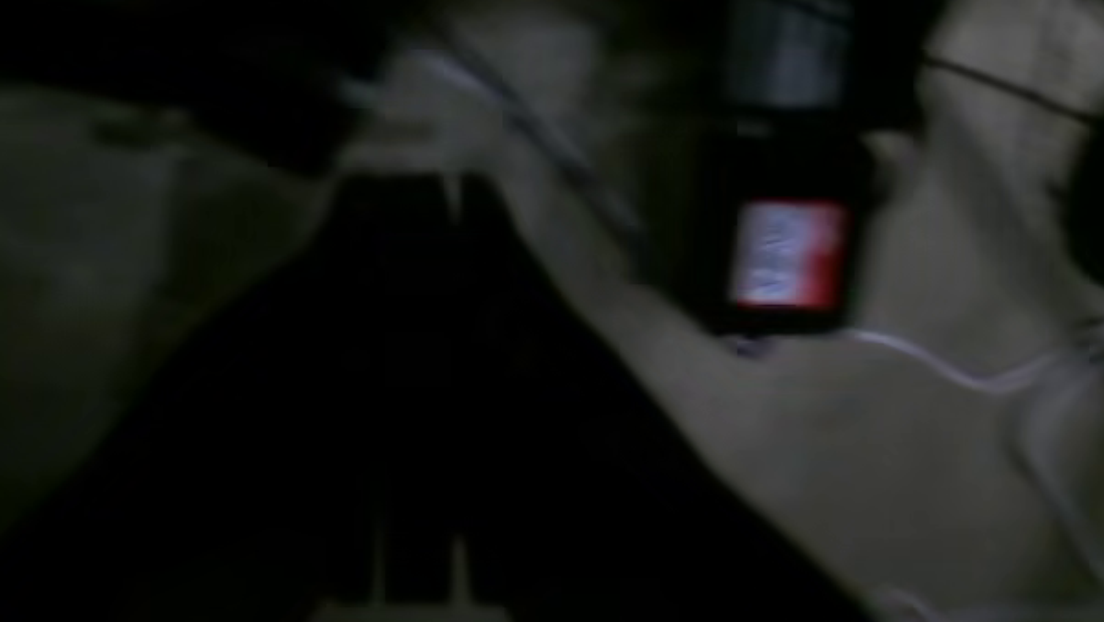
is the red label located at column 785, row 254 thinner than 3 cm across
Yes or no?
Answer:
no
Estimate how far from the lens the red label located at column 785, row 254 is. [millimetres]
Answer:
605 mm
